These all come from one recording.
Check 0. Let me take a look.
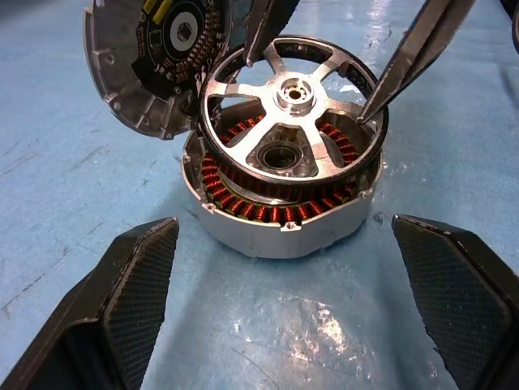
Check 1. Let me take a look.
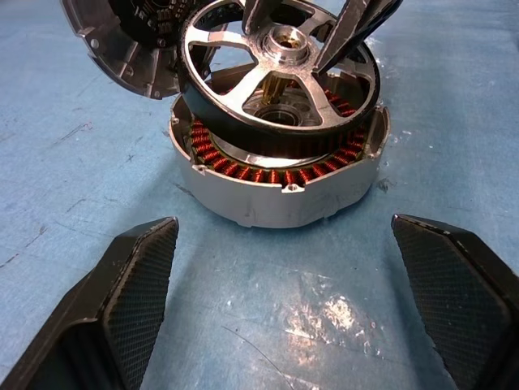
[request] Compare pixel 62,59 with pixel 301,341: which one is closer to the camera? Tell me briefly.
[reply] Should be pixel 301,341.
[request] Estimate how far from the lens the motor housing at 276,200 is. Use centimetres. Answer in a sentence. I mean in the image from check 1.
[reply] Its depth is about 11.1 cm.
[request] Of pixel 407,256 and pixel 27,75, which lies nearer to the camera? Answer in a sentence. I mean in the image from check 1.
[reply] It's pixel 407,256.
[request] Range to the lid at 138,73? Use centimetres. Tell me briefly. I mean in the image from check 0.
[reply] Looks like 12.4 cm.
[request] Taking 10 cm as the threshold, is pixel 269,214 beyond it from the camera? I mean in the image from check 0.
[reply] yes
